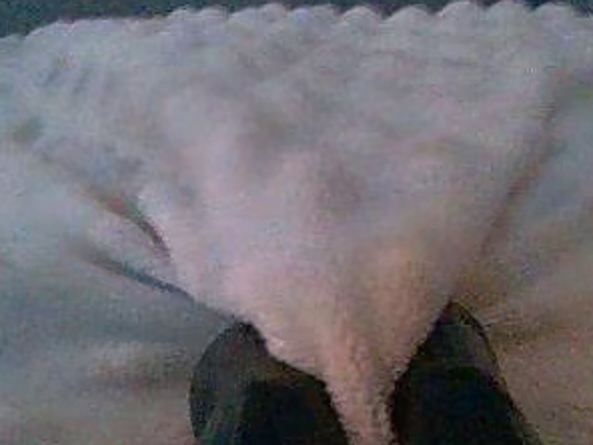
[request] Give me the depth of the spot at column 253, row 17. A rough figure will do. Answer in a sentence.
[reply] The camera sees the spot at column 253, row 17 at a depth of 7 in.
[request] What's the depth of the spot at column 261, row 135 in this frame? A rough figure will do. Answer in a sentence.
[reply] Relative to the camera, the spot at column 261, row 135 sits at a depth of 5 in.
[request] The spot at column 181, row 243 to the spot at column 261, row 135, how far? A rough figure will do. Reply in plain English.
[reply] Straight-line distance, the spot at column 181, row 243 to the spot at column 261, row 135: 1 in.
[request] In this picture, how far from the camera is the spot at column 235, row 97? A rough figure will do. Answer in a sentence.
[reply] The estimated depth of the spot at column 235, row 97 from the camera is 5 in.
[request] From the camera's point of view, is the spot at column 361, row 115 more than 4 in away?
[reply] Yep
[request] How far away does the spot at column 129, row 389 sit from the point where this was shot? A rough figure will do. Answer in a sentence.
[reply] The picture puts the spot at column 129, row 389 at a depth of 4 in.
